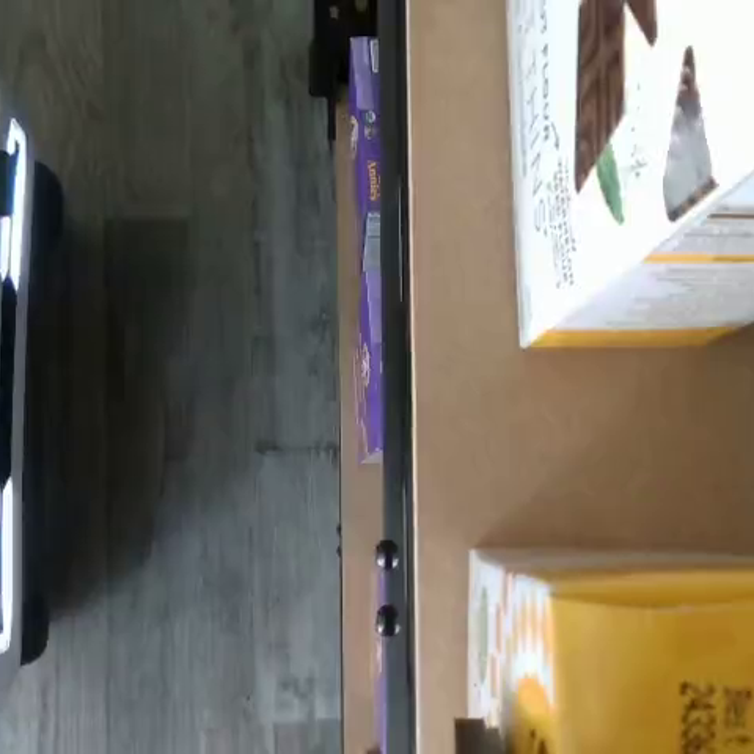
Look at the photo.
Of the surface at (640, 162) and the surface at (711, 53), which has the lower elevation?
the surface at (640, 162)

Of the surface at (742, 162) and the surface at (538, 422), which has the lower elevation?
the surface at (538, 422)

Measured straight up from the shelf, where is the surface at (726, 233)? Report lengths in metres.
0.110 m

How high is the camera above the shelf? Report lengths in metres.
0.251 m

